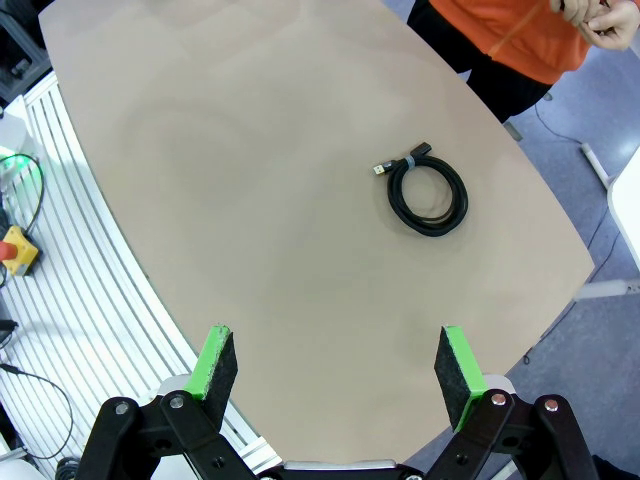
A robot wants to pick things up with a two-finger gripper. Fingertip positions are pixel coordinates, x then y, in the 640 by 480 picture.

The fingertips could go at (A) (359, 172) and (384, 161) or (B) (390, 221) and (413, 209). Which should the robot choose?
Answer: B

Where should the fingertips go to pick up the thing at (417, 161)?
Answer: [[385, 214], [409, 201]]

